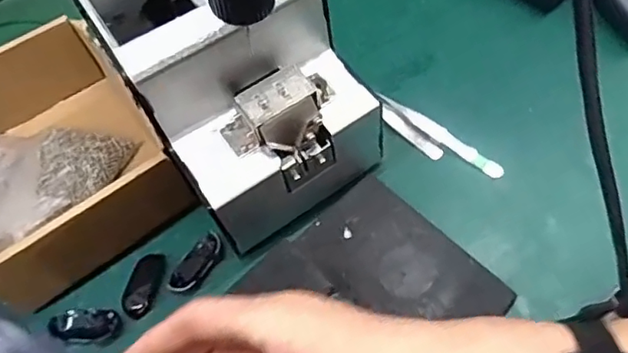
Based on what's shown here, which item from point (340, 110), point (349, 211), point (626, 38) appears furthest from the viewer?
point (626, 38)

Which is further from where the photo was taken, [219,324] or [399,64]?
[399,64]

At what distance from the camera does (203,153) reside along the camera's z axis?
34.9 cm

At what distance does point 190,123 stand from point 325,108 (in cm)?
8.6

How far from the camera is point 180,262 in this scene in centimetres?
40.1

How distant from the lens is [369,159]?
40.7 cm

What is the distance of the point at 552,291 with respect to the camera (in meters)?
0.363

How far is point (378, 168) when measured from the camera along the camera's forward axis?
418mm

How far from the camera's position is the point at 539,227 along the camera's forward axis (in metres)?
0.384

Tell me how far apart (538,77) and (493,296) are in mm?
202

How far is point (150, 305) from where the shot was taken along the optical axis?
390 millimetres

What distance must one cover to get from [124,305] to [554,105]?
0.349m

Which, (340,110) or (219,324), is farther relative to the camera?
(340,110)

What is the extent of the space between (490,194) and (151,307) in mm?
245

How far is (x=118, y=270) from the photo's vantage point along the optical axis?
16.26 inches

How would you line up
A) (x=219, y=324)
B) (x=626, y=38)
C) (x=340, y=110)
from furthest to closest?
(x=626, y=38) → (x=340, y=110) → (x=219, y=324)

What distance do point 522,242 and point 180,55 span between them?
25.5 centimetres

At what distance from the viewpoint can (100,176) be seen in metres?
0.430

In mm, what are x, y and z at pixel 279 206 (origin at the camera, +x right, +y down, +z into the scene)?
(-23, 20, 392)

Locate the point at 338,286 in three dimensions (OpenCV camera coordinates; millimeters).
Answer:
(17, 71, 370)

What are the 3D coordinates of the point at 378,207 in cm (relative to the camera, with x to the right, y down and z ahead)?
(4.7, 2.2, 39.6)

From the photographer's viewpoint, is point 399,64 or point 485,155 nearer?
point 485,155

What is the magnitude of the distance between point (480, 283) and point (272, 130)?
167 millimetres
